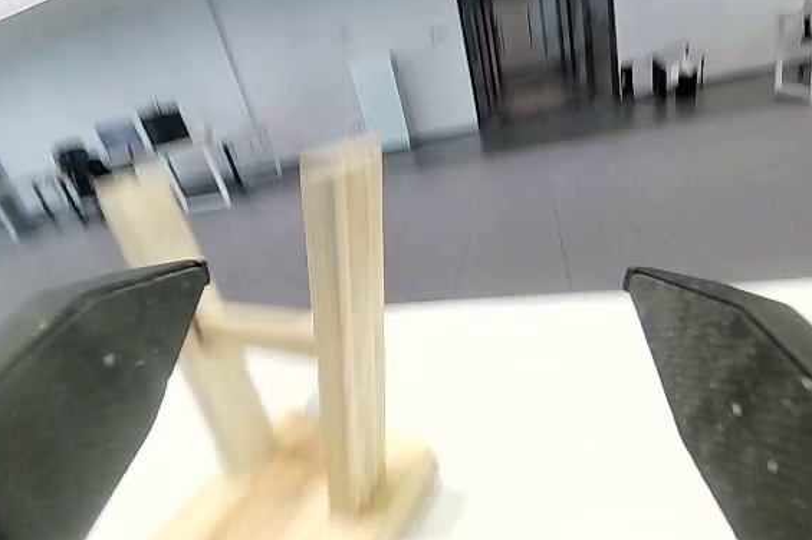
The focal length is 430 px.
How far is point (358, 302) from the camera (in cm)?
21.4
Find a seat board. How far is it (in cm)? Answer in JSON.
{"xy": [286, 514], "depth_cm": 29.0}
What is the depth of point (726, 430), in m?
0.07
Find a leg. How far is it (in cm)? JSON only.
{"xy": [347, 323], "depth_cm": 21.3}
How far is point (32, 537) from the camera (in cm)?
6.0
